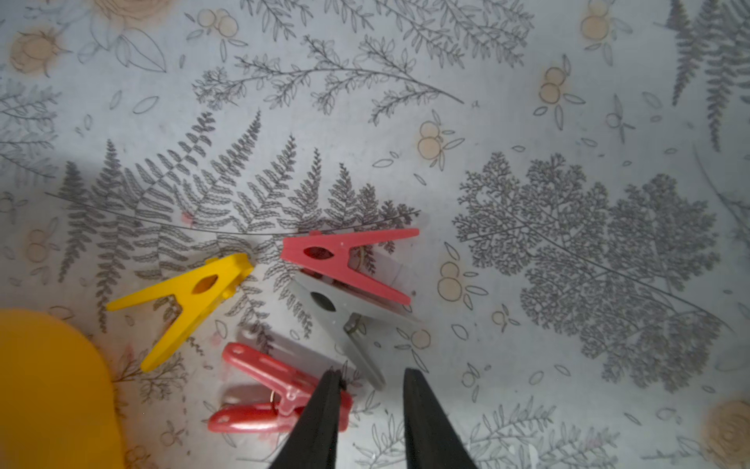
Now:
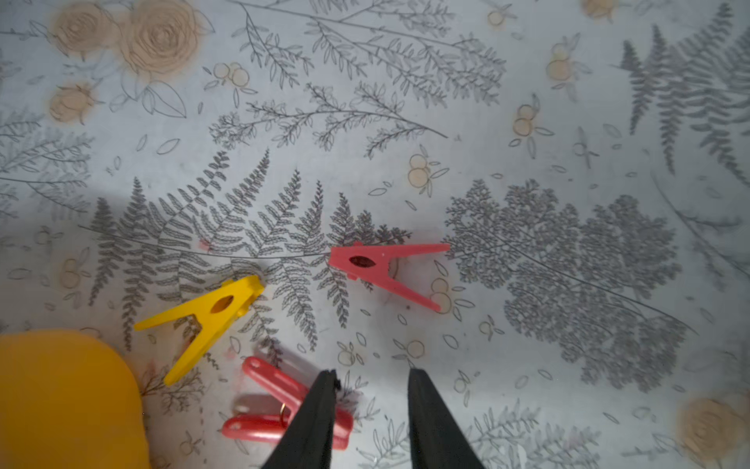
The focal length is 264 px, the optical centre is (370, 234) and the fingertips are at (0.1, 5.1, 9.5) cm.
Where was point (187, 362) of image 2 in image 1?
[167, 346]
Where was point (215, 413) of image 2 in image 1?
[199, 402]
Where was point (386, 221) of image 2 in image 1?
[392, 196]
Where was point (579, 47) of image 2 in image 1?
[619, 1]
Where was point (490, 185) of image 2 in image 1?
[511, 159]
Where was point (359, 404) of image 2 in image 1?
[357, 397]
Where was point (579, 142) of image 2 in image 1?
[613, 112]
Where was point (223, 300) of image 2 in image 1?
[206, 280]
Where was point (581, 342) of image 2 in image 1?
[604, 336]
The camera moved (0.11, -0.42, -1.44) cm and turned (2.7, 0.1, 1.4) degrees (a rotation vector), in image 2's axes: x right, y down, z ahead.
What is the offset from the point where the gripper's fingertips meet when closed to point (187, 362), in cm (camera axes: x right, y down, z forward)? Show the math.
Same point in image 1: (167, 346)
Lens distortion: small
Without the rotation = (167, 346) rotated by (-2.7, -0.1, -1.4) degrees = (165, 366)
Shift in x = 165 - 187 = -22 px
Pixels from centre = 165 - 370 = -205 px
Depth = (focal length · move right - pixels from centre · move ahead) / shift = (264 · 0.11 - (-205) · (-1.44)) / (-22) = (29.04 - 295.2) / (-22) = -266.16 / (-22) = 12.1 cm
Right of the camera ≈ -8.5 cm
Down from the camera ≈ 5.5 cm
Offset = (right, down, depth) - fingertips = (-8.5, 5.5, 12.1) - (0.1, 5.1, 9.5) = (-8.6, 0.4, 2.6) cm
Would closing now pinch that exact spot? no
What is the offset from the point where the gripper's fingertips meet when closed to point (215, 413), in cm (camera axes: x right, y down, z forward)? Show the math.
Same point in image 1: (199, 402)
Lens distortion: small
Without the rotation = (199, 402) rotated by (-2.7, -0.1, -1.4) degrees = (197, 425)
Shift in x = 197 - 215 = -18 px
Pixels from centre = 197 - 370 = -173 px
Depth = (focal length · move right - pixels from centre · move ahead) / shift = (264 · 0.11 - (-173) · (-1.44)) / (-18) = (29.04 - 249.12) / (-18) = -220.08 / (-18) = 12.2 cm
Right of the camera ≈ -7.2 cm
Down from the camera ≈ 7.7 cm
Offset = (right, down, depth) - fingertips = (-7.2, 7.7, 12.2) - (0.1, 5.1, 9.5) = (-7.3, 2.6, 2.7) cm
Would closing now pinch that exact spot? no
